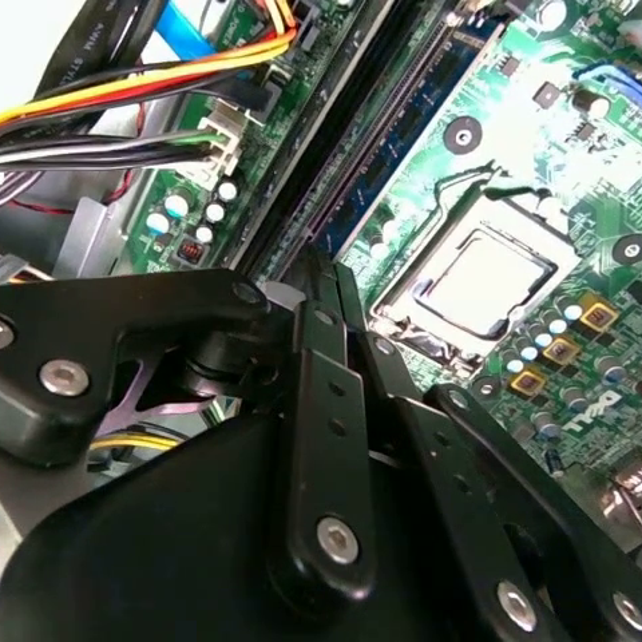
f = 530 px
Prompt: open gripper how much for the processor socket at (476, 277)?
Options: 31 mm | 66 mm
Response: 66 mm

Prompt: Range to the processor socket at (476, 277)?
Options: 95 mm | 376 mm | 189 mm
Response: 189 mm

